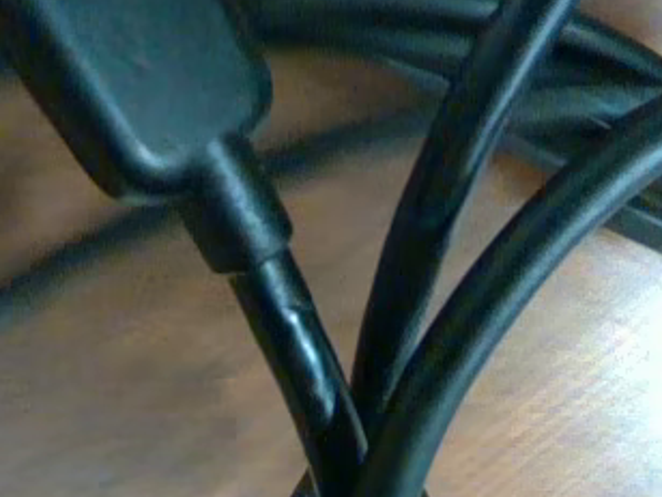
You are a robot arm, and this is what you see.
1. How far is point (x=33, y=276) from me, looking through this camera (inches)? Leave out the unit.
4
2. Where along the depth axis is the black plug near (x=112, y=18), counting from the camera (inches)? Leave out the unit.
3
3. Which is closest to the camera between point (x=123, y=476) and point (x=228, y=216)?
point (x=228, y=216)
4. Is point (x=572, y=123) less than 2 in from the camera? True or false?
False.
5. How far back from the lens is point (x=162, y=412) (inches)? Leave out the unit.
5
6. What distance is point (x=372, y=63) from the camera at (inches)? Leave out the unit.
5
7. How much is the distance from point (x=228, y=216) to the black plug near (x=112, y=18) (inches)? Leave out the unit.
1
